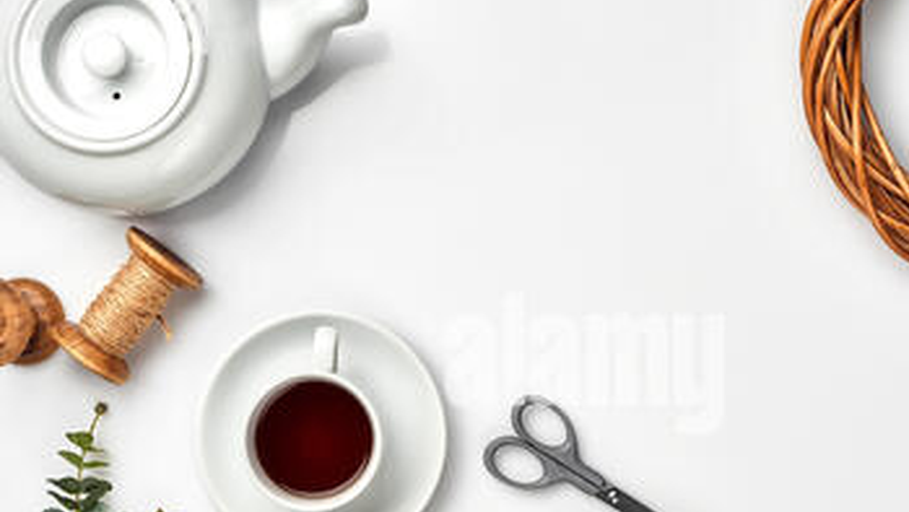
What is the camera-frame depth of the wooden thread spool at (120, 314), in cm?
88.3
